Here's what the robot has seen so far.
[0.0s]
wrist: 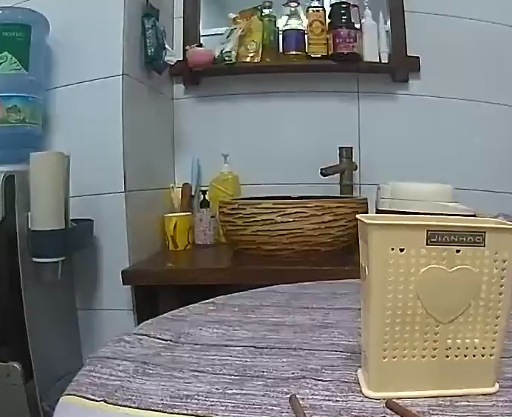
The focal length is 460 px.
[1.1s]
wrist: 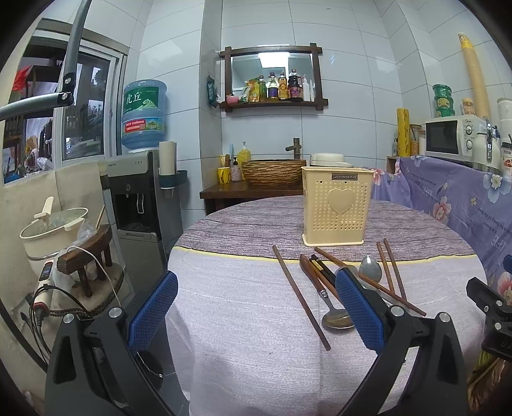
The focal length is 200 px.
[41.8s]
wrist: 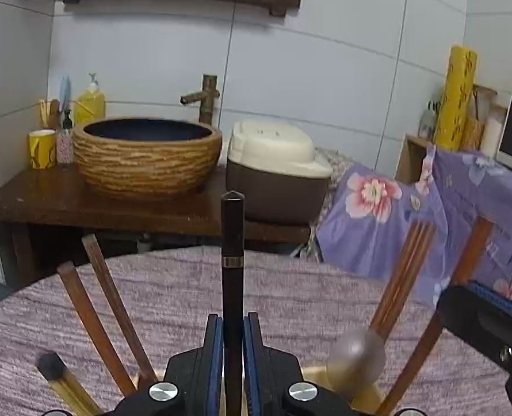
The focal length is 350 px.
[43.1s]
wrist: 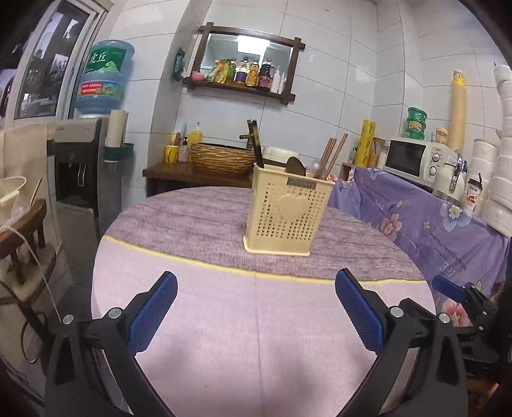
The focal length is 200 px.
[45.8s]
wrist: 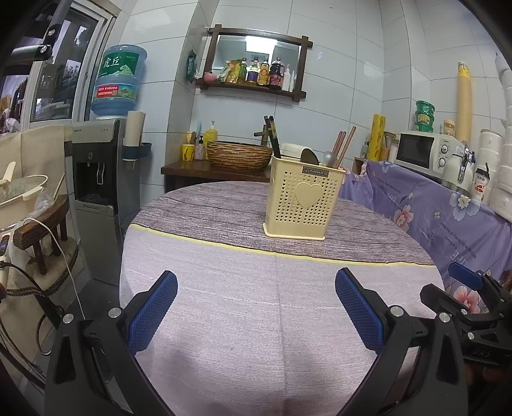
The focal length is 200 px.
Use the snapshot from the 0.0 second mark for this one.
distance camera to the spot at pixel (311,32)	52 inches.
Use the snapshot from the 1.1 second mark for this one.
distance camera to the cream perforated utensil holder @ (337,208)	14 inches.
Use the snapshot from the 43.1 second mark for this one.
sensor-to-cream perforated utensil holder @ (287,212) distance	13 inches.
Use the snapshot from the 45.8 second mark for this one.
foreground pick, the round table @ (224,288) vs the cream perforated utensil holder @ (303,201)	The round table.
